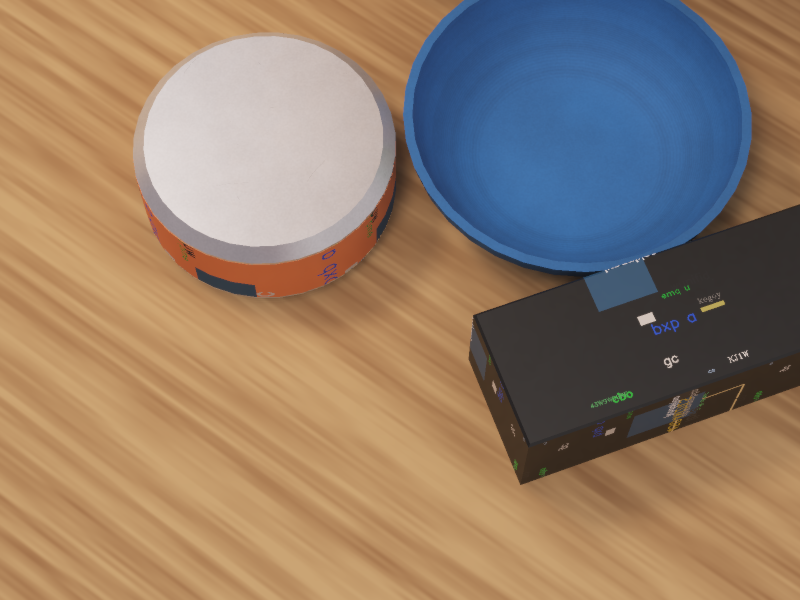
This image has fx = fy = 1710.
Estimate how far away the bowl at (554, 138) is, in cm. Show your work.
Real size ≈ 11.1 cm
Edges: (406, 138), (750, 138)
Apparent size = 750 - 406 = 344 px
Distance from the camera = focal length × real size / apparent size = 1710 × 11.1 / 344 = 55.2 cm
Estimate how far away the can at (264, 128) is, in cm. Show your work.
Real size ≈ 8.7 cm
Edges: (264, 33), (264, 297)
Apparent size = 297 - 33 = 264 px
Distance from the camera = focal length × real size / apparent size = 1710 × 8.7 / 264 = 56.4 cm
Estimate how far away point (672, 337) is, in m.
0.518
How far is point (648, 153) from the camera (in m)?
0.582
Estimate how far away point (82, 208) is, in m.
0.578
